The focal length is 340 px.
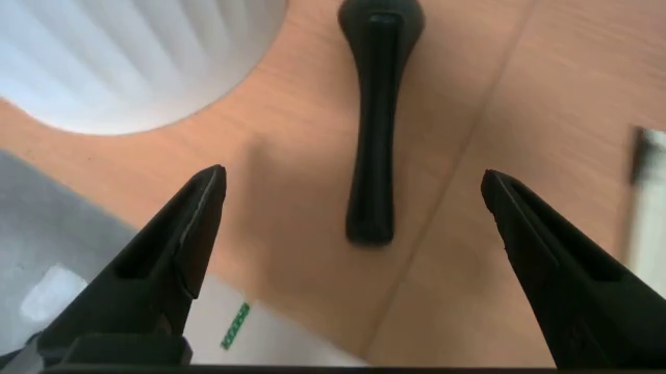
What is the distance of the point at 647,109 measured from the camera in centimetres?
21.6

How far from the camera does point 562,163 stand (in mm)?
201

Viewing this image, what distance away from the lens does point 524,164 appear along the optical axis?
0.651 feet

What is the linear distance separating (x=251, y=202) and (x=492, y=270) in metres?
0.131

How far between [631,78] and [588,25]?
4.8 centimetres

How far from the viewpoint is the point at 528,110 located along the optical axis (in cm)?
21.2

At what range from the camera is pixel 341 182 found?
0.185 meters

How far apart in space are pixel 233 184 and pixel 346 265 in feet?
0.238

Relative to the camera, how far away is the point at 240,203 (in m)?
0.178

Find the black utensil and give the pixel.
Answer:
(375, 125)

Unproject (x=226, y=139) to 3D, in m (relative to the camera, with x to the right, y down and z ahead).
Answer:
(-0.058, -0.025, 0.187)

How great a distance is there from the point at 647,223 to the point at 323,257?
17.4cm

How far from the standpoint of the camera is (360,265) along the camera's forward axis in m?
0.174

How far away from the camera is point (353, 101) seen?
0.656ft

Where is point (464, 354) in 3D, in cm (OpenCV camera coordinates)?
(6.4, 8.3, 16.4)
